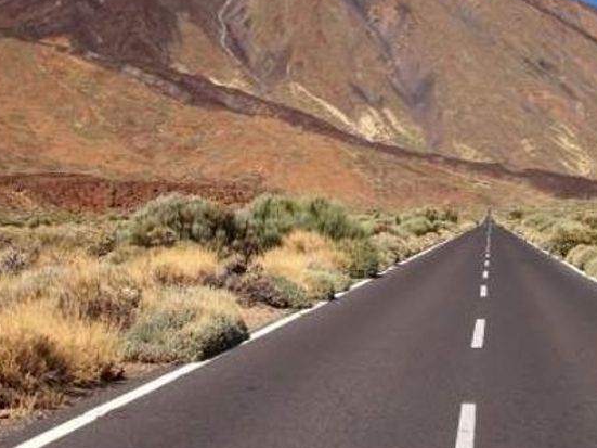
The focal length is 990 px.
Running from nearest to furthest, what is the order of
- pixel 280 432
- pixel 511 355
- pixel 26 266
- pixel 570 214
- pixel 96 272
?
pixel 280 432 → pixel 511 355 → pixel 96 272 → pixel 26 266 → pixel 570 214

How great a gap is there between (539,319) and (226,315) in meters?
5.23

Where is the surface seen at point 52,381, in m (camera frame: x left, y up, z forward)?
(2.37, -1.51, 9.81)

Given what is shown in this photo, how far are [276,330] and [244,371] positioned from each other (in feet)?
11.5

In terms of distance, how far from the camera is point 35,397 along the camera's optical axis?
29.8ft

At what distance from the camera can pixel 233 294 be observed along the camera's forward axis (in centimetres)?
1766

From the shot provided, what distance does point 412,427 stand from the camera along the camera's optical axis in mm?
7885

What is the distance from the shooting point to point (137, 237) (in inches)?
977

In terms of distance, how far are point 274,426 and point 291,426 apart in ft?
0.45

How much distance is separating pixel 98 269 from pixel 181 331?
3.95m

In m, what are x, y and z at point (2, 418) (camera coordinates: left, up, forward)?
(2.50, -1.64, 8.65)

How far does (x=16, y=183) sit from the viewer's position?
69710 mm

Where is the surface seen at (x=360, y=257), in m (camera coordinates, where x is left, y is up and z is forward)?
(-1.63, -0.88, 25.90)

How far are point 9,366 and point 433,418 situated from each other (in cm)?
399

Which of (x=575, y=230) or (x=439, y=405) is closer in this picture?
(x=439, y=405)

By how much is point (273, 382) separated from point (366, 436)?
2.42 meters

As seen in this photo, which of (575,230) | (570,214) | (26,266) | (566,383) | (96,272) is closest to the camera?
(566,383)

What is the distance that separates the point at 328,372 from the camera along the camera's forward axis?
1047 centimetres

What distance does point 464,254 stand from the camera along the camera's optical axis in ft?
116

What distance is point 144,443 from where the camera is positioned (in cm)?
748

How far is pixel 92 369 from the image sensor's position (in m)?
10.2

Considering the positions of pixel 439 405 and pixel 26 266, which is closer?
pixel 439 405

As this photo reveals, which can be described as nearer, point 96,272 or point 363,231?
point 96,272
